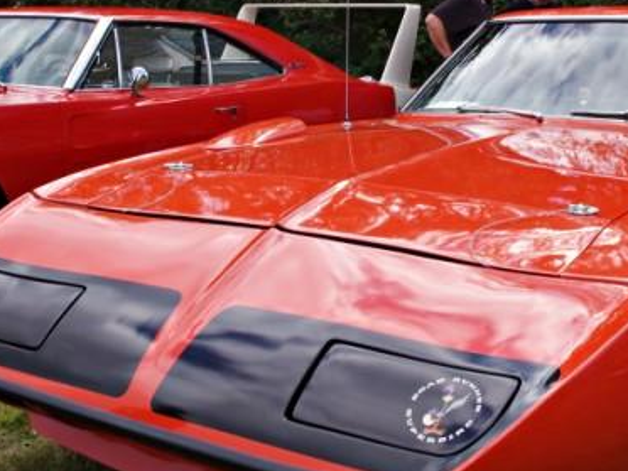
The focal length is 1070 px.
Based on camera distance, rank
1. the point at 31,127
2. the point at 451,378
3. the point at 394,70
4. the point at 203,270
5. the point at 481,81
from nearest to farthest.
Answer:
the point at 451,378
the point at 203,270
the point at 481,81
the point at 31,127
the point at 394,70

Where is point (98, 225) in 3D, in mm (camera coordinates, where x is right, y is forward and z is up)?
(-537, 2693, 27)

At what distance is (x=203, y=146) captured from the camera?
11.3ft

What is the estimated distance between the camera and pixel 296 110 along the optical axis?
20.1 ft

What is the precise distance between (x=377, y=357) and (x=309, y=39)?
972 centimetres

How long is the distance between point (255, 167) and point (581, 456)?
1.39 m

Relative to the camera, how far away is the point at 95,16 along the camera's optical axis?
5.63 meters

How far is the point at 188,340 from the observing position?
228 cm

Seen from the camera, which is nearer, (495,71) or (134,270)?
(134,270)

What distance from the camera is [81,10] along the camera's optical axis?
226 inches

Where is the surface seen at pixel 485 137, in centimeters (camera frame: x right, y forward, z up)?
(54, 338, 31)

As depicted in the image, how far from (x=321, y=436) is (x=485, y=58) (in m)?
2.48

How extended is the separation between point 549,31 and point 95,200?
202cm

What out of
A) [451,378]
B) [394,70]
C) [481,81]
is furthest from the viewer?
[394,70]

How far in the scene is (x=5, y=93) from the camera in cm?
527

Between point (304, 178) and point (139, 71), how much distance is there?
2633 mm

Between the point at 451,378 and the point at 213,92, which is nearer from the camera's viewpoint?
the point at 451,378

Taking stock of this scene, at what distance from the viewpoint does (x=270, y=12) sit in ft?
39.4

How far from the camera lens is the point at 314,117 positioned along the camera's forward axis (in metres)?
6.23

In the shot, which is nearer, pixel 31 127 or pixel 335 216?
pixel 335 216

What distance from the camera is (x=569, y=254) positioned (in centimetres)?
224

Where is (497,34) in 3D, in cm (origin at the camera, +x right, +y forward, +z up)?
(74, 425, 81)

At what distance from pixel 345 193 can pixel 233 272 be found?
434 mm
